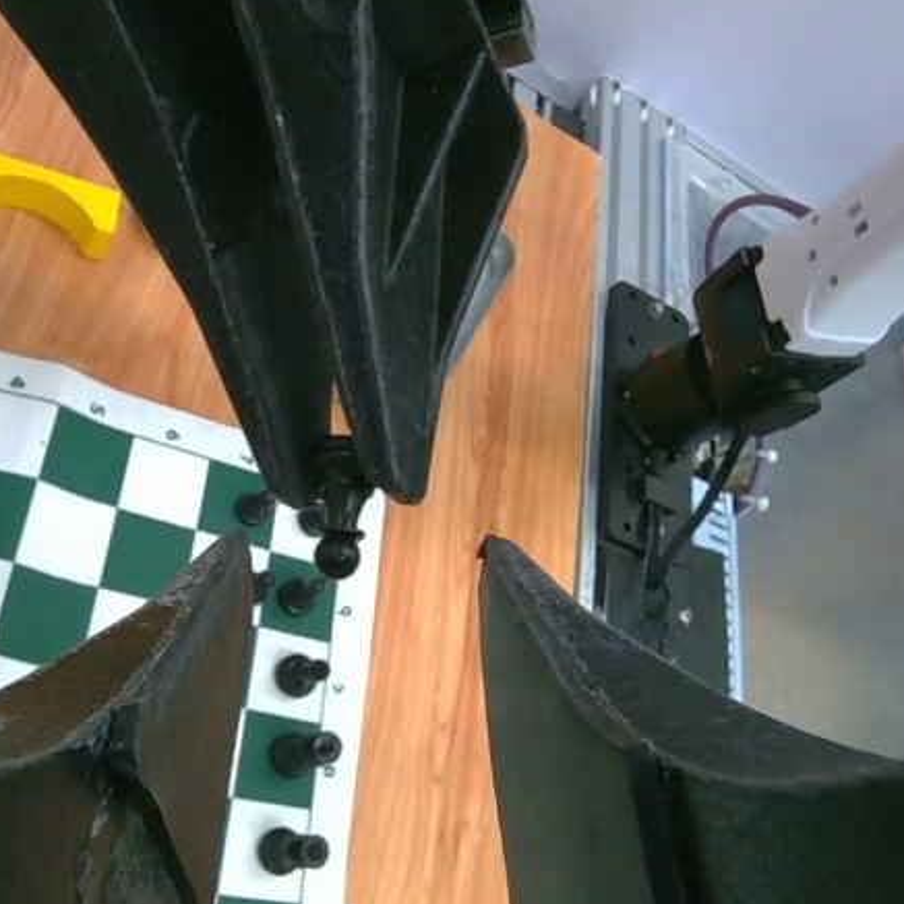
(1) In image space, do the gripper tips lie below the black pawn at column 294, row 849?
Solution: No.
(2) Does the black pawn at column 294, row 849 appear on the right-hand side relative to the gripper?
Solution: No.
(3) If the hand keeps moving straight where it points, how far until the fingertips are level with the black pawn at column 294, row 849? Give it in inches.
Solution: 0.9 inches.
